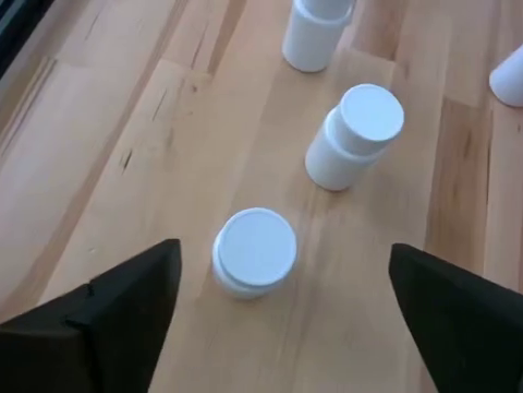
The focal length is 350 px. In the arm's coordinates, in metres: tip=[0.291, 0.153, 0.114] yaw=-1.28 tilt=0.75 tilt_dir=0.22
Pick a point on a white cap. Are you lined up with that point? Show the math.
White cap: pixel (255, 247)
Where the gripper would land, going straight down: (276, 286)
Offset right in the picture ≈ -0.008 m
Offset up in the picture ≈ 0.017 m
Picture right, in the arm's axes = (cos(yaw), sin(yaw)) = (cos(-1.28), sin(-1.28)) = (0.287, -0.958)
Picture up, in the arm's axes = (-sin(yaw), cos(yaw)) = (0.958, 0.287)
Move = offset right × picture right + offset up × picture up = -0.008 × (0.287, -0.958) + 0.017 × (0.958, 0.287) = (0.014, 0.013) m
Target = tip + move = (0.291, 0.153) + (0.014, 0.013) = (0.305, 0.166) m
Distance to move = √(0.014² + 0.013²) = 0.019 m
Lined up (within 0.02 m)? 0.019 < 0.02, so yes
